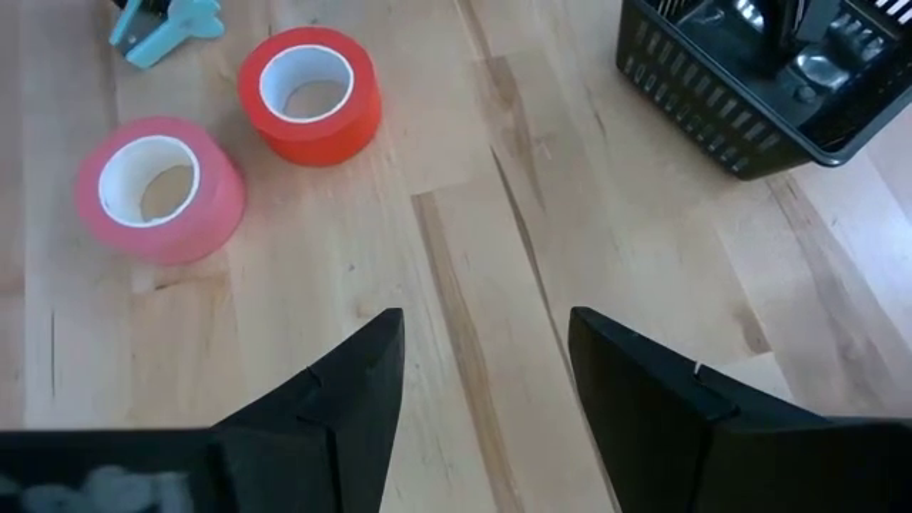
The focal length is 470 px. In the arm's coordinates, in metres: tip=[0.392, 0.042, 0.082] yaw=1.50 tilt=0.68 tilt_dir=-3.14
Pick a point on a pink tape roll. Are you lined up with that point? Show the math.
Pink tape roll: pixel (153, 144)
Going straight down, the gripper lands at: (491, 368)
Offset right in the picture ≈ -0.147 m
Offset up in the picture ≈ 0.094 m
Picture right, in the arm's axes = (cos(yaw), sin(yaw)) = (cos(1.50), sin(1.50)) = (0.071, 0.997)
Picture up, in the arm's axes = (-sin(yaw), cos(yaw)) = (-0.997, 0.071)
Move = offset right * picture right + offset up * picture up = -0.147 * (0.071, 0.997) + 0.094 * (-0.997, 0.071) = (-0.104, -0.140) m
New position = tip + move = (0.392, 0.042) + (-0.104, -0.140) = (0.288, -0.098) m
Length of the move = sqrt((-0.104)^2 + (-0.140)^2) = 0.174 m
Lined up (within 0.02 m)? 0.174 >= 0.02, so no
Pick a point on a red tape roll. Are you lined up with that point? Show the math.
Red tape roll: pixel (308, 54)
Going straight down, the gripper lands at: (491, 368)
Offset right in the picture ≈ -0.082 m
Offset up in the picture ≈ 0.141 m
Picture right, in the arm's axes = (cos(yaw), sin(yaw)) = (cos(1.50), sin(1.50)) = (0.071, 0.997)
Picture up, in the arm's axes = (-sin(yaw), cos(yaw)) = (-0.997, 0.071)
Move = offset right * picture right + offset up * picture up = -0.082 * (0.071, 0.997) + 0.141 * (-0.997, 0.071) = (-0.146, -0.072) m
New position = tip + move = (0.392, 0.042) + (-0.146, -0.072) = (0.246, -0.030) m
Length of the move = sqrt((-0.146)^2 + (-0.072)^2) = 0.163 m
Lined up (within 0.02 m)? 0.163 >= 0.02, so no
